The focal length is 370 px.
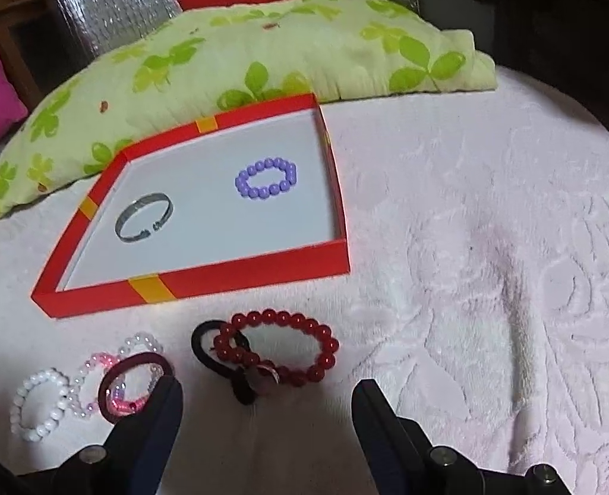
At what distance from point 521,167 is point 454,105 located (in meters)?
0.151

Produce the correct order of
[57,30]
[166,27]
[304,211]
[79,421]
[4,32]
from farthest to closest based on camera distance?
1. [57,30]
2. [4,32]
3. [166,27]
4. [304,211]
5. [79,421]

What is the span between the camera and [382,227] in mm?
271

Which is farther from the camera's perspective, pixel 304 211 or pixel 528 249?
pixel 304 211

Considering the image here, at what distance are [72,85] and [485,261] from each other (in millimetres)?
644

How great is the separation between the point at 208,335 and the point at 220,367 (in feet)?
0.094

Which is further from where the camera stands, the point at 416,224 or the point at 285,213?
the point at 285,213

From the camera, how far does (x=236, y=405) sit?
0.187 m

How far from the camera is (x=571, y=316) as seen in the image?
0.186 m

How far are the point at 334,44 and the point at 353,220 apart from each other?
269 millimetres

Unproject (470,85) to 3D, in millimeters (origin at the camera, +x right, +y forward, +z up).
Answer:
(229, 427, 224)

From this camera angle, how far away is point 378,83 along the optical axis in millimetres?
432

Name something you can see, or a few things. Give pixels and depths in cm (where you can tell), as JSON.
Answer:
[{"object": "black band", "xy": [200, 348]}, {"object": "red beads", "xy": [275, 346], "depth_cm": 21.1}, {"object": "pink cloth", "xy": [524, 286], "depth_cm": 20.8}]

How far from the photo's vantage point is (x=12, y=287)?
0.323 metres

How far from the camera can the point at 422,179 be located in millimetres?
308

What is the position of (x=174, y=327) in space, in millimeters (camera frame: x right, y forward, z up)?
(-89, 235, -54)

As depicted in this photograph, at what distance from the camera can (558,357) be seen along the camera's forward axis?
0.170 meters

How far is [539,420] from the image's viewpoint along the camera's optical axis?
140mm
